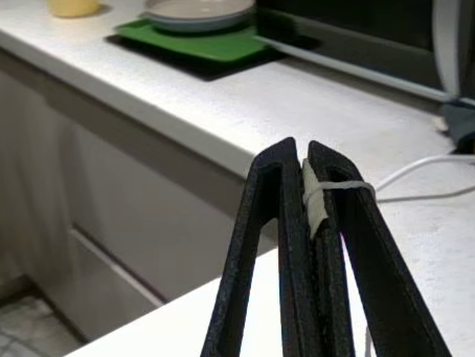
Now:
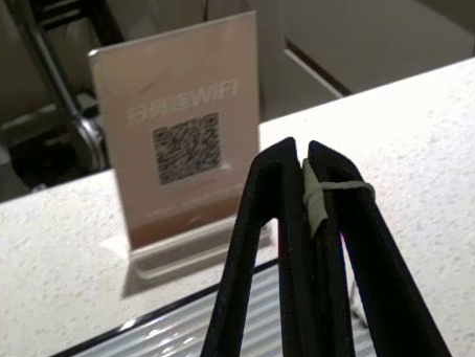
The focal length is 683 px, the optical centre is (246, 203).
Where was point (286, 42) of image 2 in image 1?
[71, 221]
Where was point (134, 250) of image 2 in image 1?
out of view
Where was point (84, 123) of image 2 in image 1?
out of view
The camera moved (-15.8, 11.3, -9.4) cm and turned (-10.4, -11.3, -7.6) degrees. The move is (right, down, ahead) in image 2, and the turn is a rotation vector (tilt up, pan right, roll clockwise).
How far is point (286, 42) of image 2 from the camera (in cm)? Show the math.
Match in image 1: (71, 221)
Lens distortion: small
Without the rotation = (71, 221) rotated by (10.4, 11.3, 7.6) degrees = (215, 83)
Shift in x = 215 - 286 = -71 px
Pixels from centre = 215 - 246 = -31 px
Depth = (focal length · move right - pixels from centre · move ahead) / shift = (683 · (-15.8) - (-31) · (-9.4)) / (-71) = (-10791.4 - 291.4) / (-71) = -11082.8 / (-71) = 156.1 cm
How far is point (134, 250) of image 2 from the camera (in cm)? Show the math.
Match in image 1: out of view, so can't triangulate
Depth ≈ 46.1 cm
